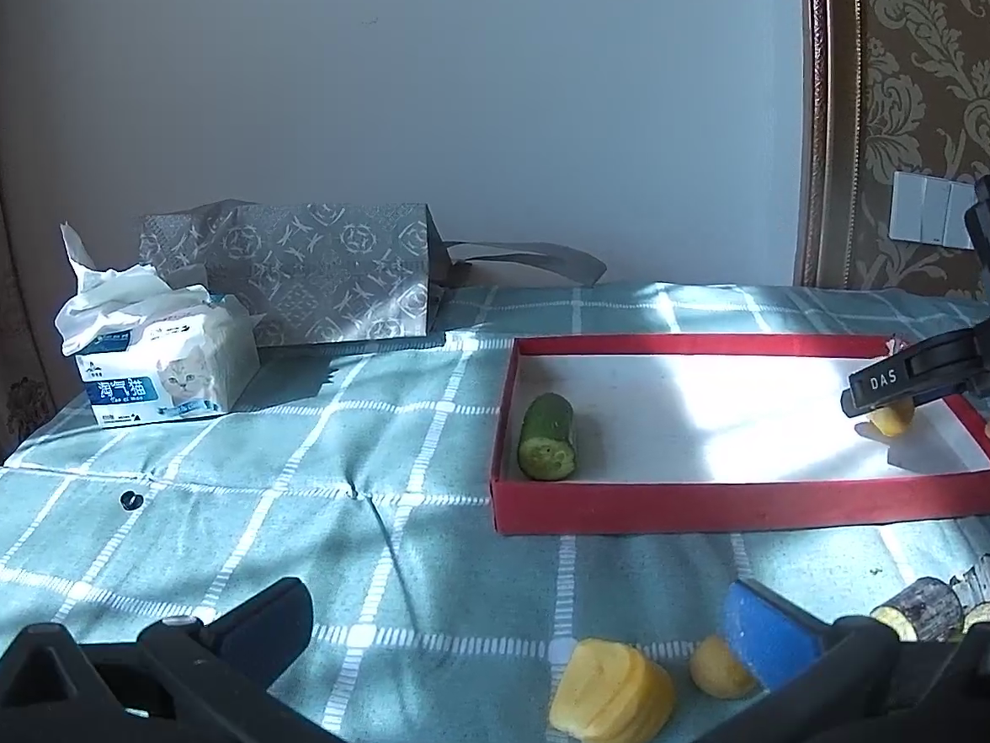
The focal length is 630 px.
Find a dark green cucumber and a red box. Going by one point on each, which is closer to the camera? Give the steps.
Dark green cucumber: pixel (546, 448), depth ≈ 34.2 cm
Red box: pixel (673, 452), depth ≈ 37.7 cm
Compare the depths: 34.2 < 37.7
Closer: dark green cucumber
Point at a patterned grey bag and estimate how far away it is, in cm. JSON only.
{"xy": [327, 274], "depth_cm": 52.9}
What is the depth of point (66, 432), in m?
0.439
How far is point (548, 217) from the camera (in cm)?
78.4
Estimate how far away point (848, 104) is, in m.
0.593
